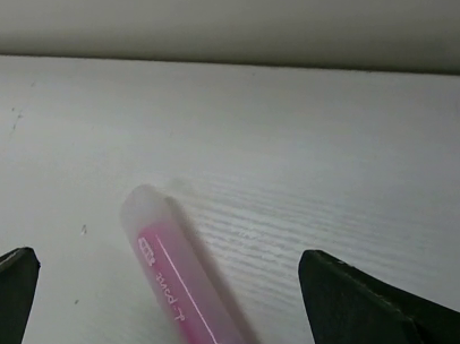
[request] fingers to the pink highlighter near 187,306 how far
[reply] Around 0.02 metres.
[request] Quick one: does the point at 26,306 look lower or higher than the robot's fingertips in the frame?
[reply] Lower.
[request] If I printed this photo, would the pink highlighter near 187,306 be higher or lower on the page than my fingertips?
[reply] Lower.
